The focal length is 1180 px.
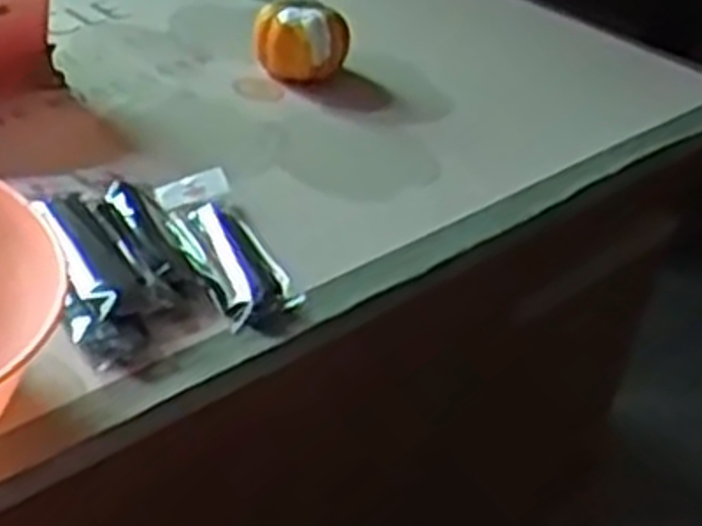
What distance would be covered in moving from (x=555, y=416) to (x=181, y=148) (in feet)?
2.531

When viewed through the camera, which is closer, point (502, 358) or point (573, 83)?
point (573, 83)

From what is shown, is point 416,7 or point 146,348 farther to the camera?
point 416,7

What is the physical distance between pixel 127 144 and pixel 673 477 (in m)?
0.947

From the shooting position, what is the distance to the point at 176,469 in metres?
0.796

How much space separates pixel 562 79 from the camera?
4.262ft

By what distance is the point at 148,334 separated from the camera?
66.5cm

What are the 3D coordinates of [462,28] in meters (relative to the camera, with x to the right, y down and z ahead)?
(0.123, -0.263, 1.338)

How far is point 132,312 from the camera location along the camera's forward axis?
667 millimetres

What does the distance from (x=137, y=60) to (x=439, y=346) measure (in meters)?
0.560

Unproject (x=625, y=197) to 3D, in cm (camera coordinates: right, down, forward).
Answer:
(30.0, -7.3, 133.8)

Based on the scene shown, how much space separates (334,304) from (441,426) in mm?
737

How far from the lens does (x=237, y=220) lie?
781 millimetres

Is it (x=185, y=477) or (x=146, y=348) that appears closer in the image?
(x=146, y=348)

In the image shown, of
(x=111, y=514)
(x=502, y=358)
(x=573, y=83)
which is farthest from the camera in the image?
(x=502, y=358)

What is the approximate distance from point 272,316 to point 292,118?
26.2 cm

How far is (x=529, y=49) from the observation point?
1307mm

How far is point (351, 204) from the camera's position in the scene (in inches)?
34.56

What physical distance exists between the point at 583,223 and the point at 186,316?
2.509 feet

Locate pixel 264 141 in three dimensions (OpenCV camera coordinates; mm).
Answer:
(-67, -93, 889)

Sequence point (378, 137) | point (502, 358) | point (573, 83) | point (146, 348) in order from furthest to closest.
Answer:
point (502, 358) → point (573, 83) → point (378, 137) → point (146, 348)

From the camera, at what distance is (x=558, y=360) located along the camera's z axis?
1.455 m

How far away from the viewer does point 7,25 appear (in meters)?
0.864
